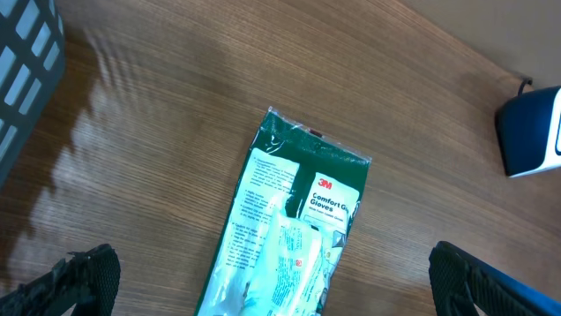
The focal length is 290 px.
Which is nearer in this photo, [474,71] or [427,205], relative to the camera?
[427,205]

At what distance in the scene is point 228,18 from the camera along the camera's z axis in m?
0.322

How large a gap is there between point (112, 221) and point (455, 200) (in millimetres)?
413

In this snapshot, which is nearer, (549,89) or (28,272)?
(28,272)

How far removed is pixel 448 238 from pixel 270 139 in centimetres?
27.5

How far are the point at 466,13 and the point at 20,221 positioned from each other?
56.6cm

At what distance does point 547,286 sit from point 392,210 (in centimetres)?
29.8

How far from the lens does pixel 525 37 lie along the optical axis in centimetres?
40.8

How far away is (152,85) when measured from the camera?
28.2 centimetres

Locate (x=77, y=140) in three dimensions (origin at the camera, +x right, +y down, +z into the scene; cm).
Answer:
(-18.0, -1.5, 25.2)

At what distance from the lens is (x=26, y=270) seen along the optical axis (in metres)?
0.225

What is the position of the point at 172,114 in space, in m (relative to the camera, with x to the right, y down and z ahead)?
(-0.107, -0.043, 0.283)

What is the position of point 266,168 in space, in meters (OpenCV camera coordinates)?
(-0.014, 0.010, 0.292)

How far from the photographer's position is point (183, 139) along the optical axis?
0.283m

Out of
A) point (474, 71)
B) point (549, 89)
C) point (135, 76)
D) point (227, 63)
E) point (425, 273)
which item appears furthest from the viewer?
point (474, 71)

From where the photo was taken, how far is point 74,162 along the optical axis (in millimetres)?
248

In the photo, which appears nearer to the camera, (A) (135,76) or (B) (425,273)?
(A) (135,76)

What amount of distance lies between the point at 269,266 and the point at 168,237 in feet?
0.319

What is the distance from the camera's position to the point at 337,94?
0.353m

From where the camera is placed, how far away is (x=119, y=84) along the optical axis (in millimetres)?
272

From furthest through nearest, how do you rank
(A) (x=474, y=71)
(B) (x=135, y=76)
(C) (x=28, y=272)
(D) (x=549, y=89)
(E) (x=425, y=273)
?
(A) (x=474, y=71) → (D) (x=549, y=89) → (E) (x=425, y=273) → (B) (x=135, y=76) → (C) (x=28, y=272)

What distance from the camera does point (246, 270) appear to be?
0.270m

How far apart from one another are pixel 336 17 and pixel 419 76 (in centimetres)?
14.6
